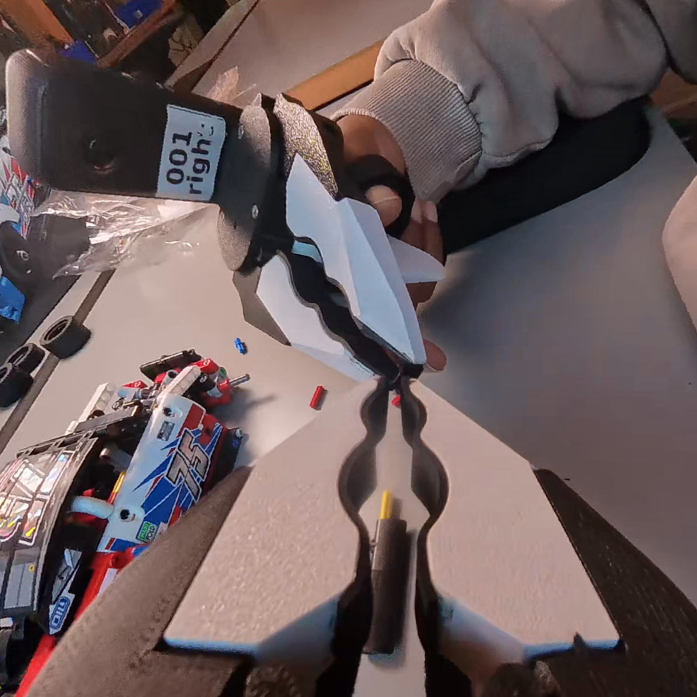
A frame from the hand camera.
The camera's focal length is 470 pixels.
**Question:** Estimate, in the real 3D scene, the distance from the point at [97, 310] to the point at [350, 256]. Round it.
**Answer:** 20 inches

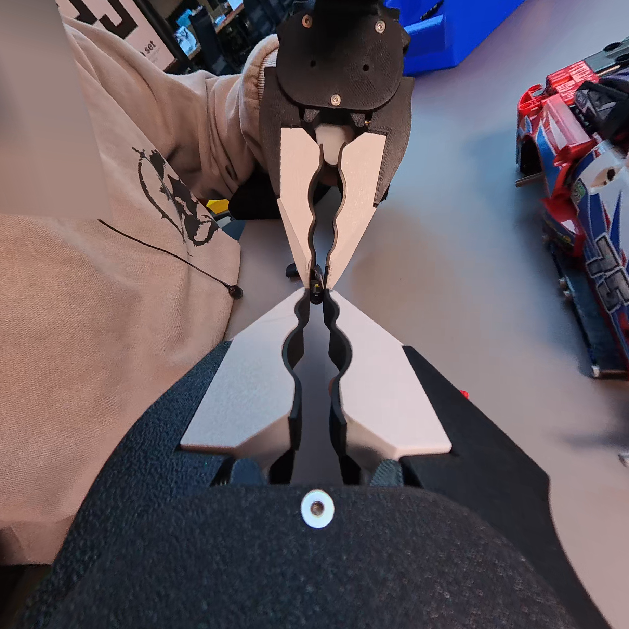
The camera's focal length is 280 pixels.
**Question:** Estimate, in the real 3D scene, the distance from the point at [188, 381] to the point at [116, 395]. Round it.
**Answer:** 7 inches

